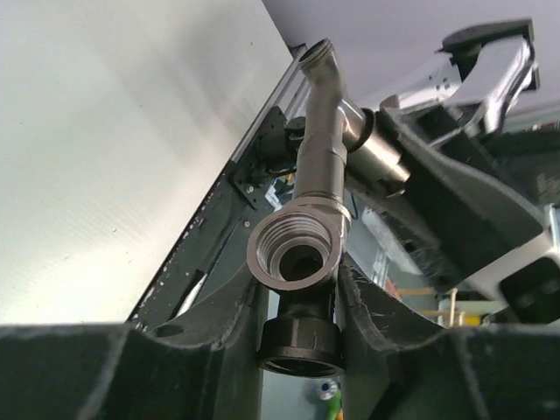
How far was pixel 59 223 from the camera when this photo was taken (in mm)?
374

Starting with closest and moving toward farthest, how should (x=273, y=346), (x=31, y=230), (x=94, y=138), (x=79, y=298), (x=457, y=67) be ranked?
(x=273, y=346)
(x=31, y=230)
(x=79, y=298)
(x=94, y=138)
(x=457, y=67)

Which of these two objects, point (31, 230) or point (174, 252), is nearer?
point (31, 230)

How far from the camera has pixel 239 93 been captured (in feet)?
2.011

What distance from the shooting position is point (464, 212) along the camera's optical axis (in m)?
0.213

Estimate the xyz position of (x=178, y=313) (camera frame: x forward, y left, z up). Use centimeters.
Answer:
(46.3, 12.2, -12.5)

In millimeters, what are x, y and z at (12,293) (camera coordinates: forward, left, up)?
(337, 229, -72)

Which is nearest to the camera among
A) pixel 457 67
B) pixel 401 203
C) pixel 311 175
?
pixel 311 175

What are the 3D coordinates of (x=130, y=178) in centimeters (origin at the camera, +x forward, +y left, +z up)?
(44.1, 16.9, 3.7)

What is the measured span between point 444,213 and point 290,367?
14.7 cm

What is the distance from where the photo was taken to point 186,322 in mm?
80

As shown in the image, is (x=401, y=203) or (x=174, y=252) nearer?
(x=401, y=203)

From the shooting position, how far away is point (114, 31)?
1.470ft

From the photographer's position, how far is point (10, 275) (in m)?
0.338

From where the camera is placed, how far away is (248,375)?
0.276 feet

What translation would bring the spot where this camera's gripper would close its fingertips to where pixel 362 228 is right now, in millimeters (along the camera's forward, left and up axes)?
(769, -196, -28)

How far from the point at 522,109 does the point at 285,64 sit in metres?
0.499

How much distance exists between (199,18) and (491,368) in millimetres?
623

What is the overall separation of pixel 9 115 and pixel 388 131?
34.3cm

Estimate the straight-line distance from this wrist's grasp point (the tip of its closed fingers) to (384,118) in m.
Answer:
0.089

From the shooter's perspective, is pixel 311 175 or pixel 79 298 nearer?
pixel 311 175

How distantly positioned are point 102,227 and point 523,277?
1.263 feet

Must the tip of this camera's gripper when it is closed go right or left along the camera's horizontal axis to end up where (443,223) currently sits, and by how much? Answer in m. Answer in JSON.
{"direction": "right", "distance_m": 0.089}

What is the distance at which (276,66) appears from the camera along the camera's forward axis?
2.332ft

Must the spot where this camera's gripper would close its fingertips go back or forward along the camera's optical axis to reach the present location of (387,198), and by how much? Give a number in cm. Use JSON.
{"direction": "forward", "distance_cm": 5.7}

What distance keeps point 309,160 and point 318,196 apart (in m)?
0.020

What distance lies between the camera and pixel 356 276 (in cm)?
11.0
